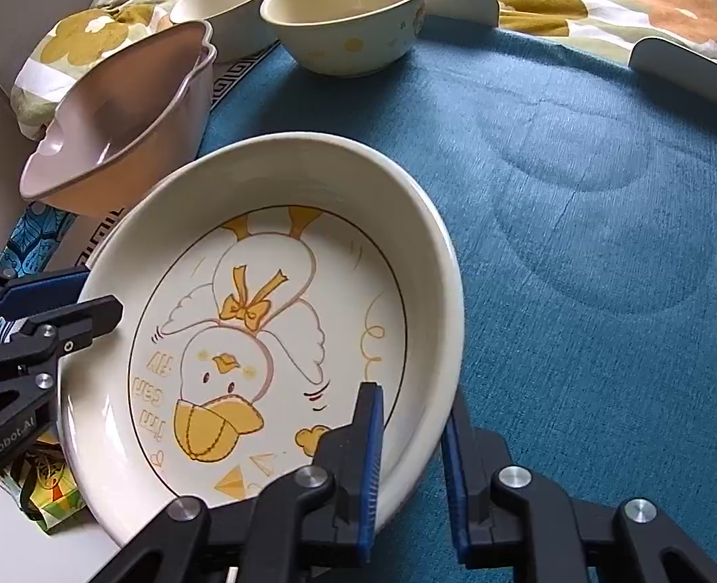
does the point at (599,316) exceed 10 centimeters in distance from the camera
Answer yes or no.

Yes.

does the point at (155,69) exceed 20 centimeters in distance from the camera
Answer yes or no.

Yes.

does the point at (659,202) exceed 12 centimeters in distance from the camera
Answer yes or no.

Yes.

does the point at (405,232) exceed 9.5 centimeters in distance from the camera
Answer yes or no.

Yes.

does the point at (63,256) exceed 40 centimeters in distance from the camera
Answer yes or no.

No.

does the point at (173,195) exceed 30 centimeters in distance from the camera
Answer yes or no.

No.

